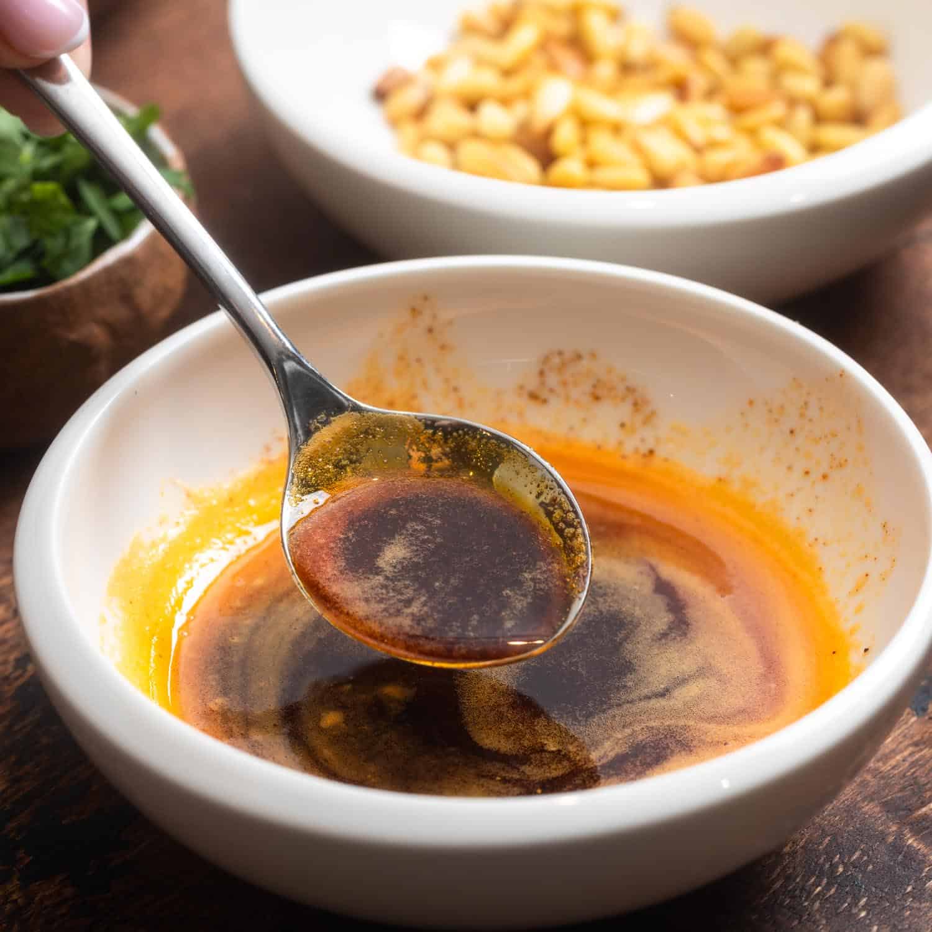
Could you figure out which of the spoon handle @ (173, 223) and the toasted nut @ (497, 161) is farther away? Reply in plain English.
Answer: Seen from the camera, of the spoon handle @ (173, 223) and the toasted nut @ (497, 161) the further one is the toasted nut.
